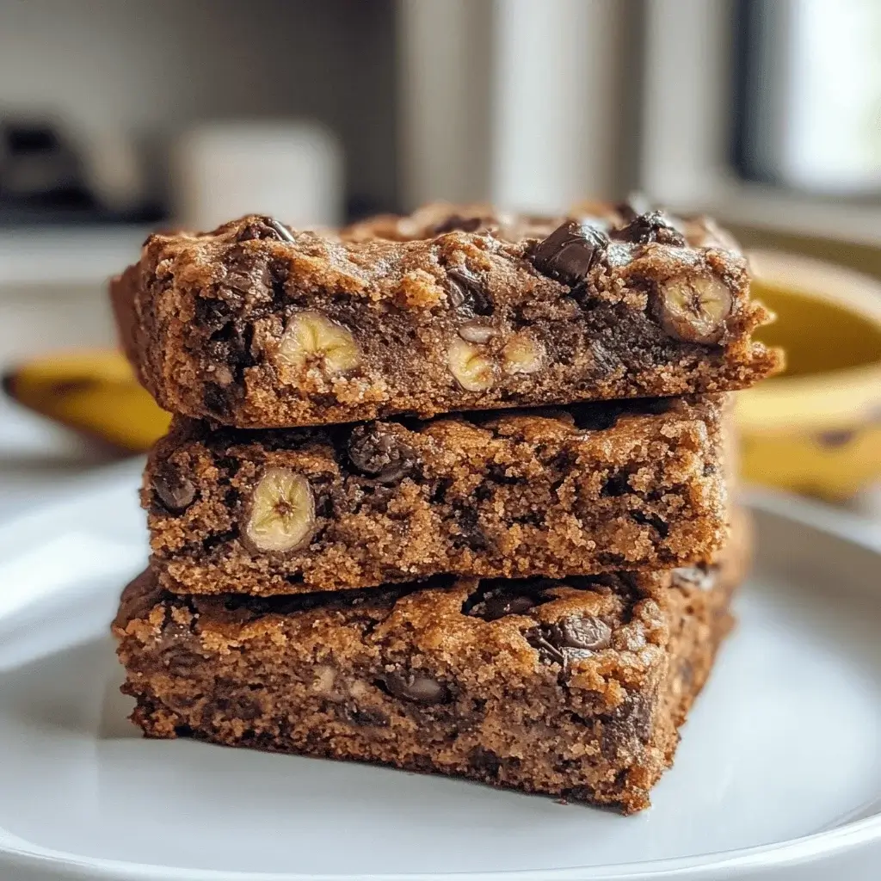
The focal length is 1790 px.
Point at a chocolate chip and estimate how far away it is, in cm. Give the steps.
Location: (507, 596)
Edge pixels: (462, 608), (558, 584)
Apparent span = √((558 − 462)² + (608 − 584)²) = 99 px
Actual span ≈ 1.1 cm
Distance from the camera = focal length × actual span / apparent span = 1790 × 1.1 / 99 = 19.9 cm
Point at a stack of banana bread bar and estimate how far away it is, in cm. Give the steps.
Location: (439, 489)
Edge pixels: (153, 521), (724, 458)
Apparent span = √((724 − 153)² + (521 − 458)²) = 574 px
Actual span ≈ 6.1 cm
Distance from the camera = focal length × actual span / apparent span = 1790 × 6.1 / 574 = 19.0 cm
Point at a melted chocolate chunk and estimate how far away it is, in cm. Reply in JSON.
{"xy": [570, 638], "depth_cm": 18.8}
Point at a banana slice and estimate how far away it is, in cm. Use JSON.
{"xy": [317, 344], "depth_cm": 18.6}
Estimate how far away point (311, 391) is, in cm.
18.6
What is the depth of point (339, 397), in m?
0.186
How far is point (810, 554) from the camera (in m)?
0.255
